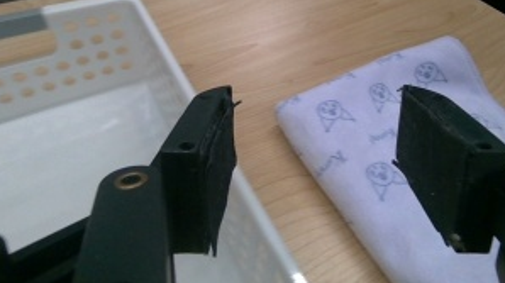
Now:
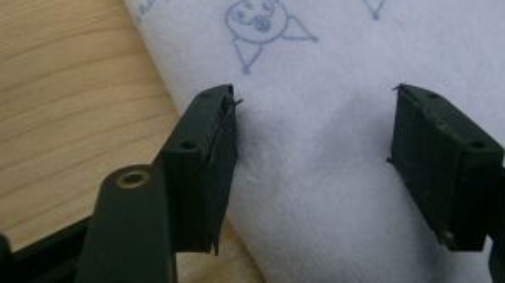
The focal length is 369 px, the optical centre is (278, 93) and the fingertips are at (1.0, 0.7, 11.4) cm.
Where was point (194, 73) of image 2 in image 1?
[357, 201]
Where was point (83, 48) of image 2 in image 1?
[283, 187]
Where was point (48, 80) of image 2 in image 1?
[270, 206]
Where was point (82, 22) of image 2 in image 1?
[278, 173]
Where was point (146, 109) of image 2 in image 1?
[324, 219]
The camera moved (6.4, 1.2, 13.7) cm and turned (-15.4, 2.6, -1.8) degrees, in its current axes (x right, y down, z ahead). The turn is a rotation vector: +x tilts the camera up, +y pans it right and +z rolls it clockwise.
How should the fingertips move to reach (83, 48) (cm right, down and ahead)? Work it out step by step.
In image 1: (283, 187)
Lens distortion: small
Without the rotation = (283, 187) rotated by (15.4, -2.6, 1.8) degrees = (265, 86)
Shift in x = 265 − 83 = 182 px
Pixels from centre = 265 − 278 = -13 px
Depth = (focal length × move right − pixels from centre × move ahead) ÷ shift = (369 × 6.4 − (-13) × 13.7) ÷ 182 = (2361.6 − (-178.1)) ÷ 182 = 2539.7 ÷ 182 = 14.0 cm
Right of the camera = (x − centre x) × depth ÷ focal length = (83 − 278) × 14.0 ÷ 369 = -7.4 cm
Down from the camera = (y − centre y) × depth ÷ focal length = (48 − 93) × 14.0 ÷ 369 = -1.7 cm
From the fingertips = (right, down, depth) − fingertips = (-7.4, -1.7, 14.0) − (1.0, 0.7, 11.4) = (-8.4, -2.4, 2.6) cm
Would the fingertips close on that exact spot? no
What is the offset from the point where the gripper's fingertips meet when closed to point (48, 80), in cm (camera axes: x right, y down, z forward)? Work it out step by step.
In image 1: (270, 206)
Lens distortion: small
Without the rotation = (270, 206) rotated by (15.4, -2.6, 1.8) degrees = (252, 103)
Shift in x = 252 − 48 = 204 px
Pixels from centre = 252 − 278 = -26 px
Depth = (focal length × move right − pixels from centre × move ahead) ÷ shift = (369 × 6.4 − (-26) × 13.7) ÷ 204 = (2361.6 − (-356.2)) ÷ 204 = 2717.8 ÷ 204 = 13.3 cm
Right of the camera = (x − centre x) × depth ÷ focal length = (48 − 278) × 13.3 ÷ 369 = -8.3 cm
Down from the camera = (y − centre y) × depth ÷ focal length = (80 − 93) × 13.3 ÷ 369 = -0.5 cm
From the fingertips = (right, down, depth) − fingertips = (-8.3, -0.5, 13.3) − (1.0, 0.7, 11.4) = (-9.3, -1.2, 1.9) cm
Would the fingertips close on that exact spot? no
